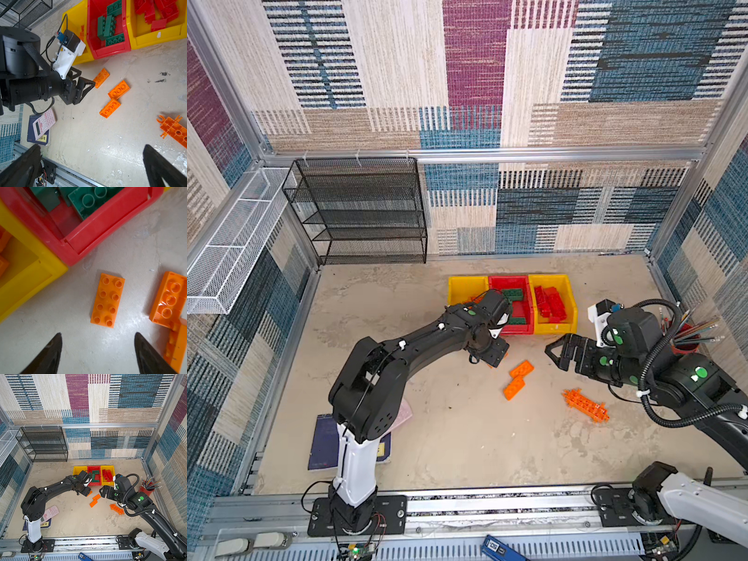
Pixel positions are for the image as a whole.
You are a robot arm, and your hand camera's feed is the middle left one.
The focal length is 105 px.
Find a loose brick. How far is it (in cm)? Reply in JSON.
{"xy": [108, 300], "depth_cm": 13.6}
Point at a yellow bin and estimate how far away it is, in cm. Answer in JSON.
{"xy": [26, 235], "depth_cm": 7.5}
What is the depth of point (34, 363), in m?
0.061
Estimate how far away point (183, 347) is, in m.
0.120
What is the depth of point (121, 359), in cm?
15.2
